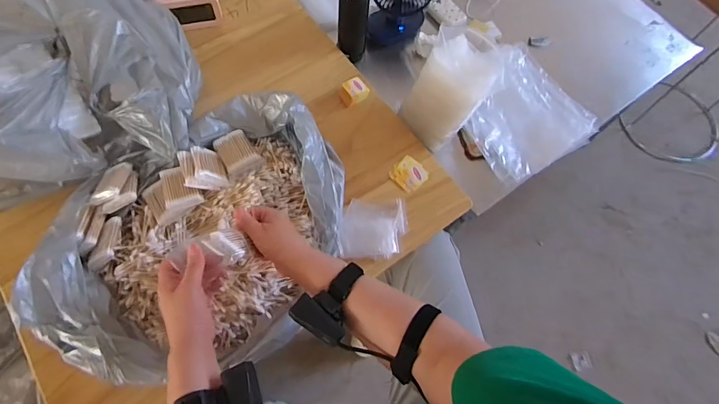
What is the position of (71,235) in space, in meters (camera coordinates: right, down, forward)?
(-0.437, 0.051, 0.609)

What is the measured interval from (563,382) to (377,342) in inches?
7.89

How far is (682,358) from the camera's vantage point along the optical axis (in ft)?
4.010

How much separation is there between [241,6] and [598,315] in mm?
1349

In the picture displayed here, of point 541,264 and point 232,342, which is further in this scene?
point 541,264

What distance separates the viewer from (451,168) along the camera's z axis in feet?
3.085

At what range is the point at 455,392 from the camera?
1.296 ft

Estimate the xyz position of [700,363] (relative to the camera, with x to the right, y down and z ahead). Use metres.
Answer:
(1.006, 0.477, 1.212)

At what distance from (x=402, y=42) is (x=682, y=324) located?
120.6cm

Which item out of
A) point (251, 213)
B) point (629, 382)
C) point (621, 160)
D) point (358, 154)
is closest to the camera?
point (251, 213)

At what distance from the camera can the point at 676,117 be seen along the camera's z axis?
1623 millimetres

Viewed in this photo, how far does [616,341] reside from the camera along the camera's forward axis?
1245 mm

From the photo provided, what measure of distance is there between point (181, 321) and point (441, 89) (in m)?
0.572

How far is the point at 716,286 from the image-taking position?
132.5 centimetres

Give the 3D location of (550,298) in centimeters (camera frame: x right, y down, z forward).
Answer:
(59.2, 30.0, 126.7)

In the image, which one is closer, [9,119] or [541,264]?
[9,119]

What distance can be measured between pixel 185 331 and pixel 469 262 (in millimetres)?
948

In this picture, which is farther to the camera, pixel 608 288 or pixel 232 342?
pixel 608 288

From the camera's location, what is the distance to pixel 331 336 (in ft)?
1.592

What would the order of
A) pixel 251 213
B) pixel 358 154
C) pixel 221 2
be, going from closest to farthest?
pixel 251 213 < pixel 358 154 < pixel 221 2

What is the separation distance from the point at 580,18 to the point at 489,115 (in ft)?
1.838

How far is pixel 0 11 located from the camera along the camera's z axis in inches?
26.09

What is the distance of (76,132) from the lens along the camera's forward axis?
2.279 ft
